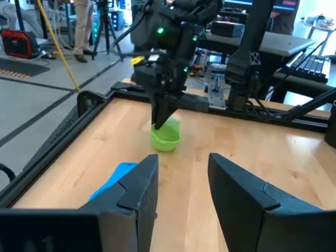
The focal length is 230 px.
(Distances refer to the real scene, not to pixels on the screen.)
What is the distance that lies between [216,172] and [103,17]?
417.4 centimetres

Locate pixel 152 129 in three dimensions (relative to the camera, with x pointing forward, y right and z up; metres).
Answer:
(0.485, -0.032, -0.008)

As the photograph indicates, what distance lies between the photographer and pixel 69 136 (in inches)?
18.08

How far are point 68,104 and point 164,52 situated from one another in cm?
224.4

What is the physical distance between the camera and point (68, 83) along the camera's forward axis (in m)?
2.868

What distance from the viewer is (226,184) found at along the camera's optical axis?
8.1 centimetres

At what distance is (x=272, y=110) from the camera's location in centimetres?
67.9

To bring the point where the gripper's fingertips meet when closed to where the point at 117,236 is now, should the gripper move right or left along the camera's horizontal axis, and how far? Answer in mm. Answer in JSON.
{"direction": "left", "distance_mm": 18}

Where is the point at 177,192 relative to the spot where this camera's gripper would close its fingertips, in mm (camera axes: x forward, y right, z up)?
(275, 8, -93)

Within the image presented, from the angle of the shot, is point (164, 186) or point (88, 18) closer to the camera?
point (164, 186)

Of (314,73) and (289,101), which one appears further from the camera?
(289,101)

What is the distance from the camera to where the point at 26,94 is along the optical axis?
2.457 metres

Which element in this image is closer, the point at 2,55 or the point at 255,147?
the point at 255,147

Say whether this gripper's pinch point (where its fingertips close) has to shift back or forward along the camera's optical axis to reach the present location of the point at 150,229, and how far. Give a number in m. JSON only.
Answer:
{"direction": "back", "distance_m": 0.027}

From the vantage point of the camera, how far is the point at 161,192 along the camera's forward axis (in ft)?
1.247

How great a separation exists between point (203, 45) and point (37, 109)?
1.899 m

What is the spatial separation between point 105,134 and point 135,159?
4.18 inches

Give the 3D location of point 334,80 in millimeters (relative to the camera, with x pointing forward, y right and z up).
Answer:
(858, 627, 170)

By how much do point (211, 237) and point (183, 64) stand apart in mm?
293

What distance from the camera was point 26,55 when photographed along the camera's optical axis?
11.233 ft

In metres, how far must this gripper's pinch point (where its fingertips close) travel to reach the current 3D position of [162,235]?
0.243

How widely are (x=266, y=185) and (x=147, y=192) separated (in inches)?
1.49

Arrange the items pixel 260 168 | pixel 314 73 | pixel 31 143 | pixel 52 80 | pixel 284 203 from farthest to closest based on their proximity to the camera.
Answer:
pixel 52 80, pixel 31 143, pixel 314 73, pixel 260 168, pixel 284 203

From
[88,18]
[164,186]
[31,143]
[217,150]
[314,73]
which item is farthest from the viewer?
[88,18]

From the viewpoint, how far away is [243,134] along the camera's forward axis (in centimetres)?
57.7

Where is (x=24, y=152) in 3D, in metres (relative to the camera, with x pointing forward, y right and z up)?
(1.650, -1.072, -0.201)

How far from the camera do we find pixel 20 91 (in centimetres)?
250.6
